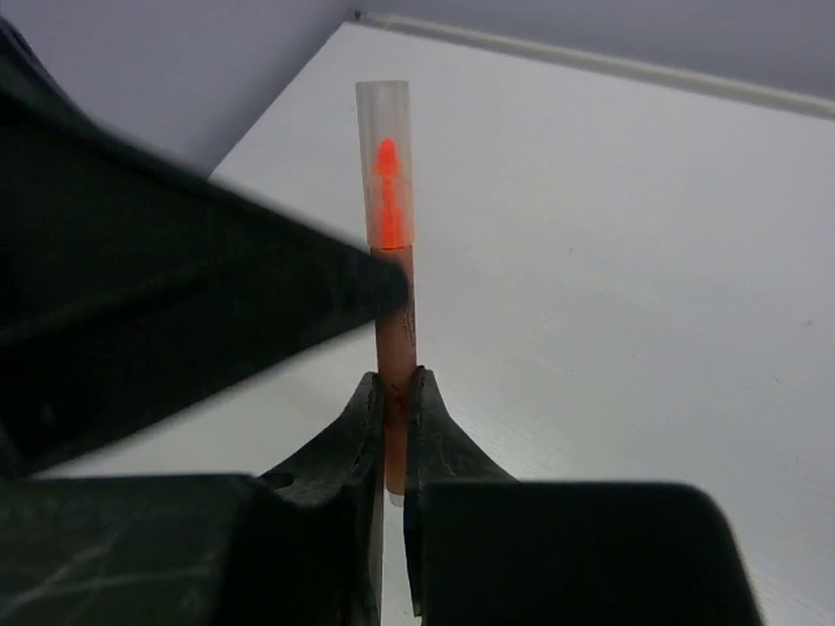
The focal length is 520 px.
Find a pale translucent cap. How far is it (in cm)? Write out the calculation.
Pixel: (381, 98)
Edges: (362, 166), (410, 163)
Apparent span = √((410 − 362)² + (166 − 163)²) = 48 px
Actual span ≈ 1.1 cm
Distance from the camera = focal length × actual span ÷ apparent span = 520 × 1.1 ÷ 48 = 11.9 cm
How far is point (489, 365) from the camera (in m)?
0.43
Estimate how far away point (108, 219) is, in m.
0.09
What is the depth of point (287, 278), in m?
0.10
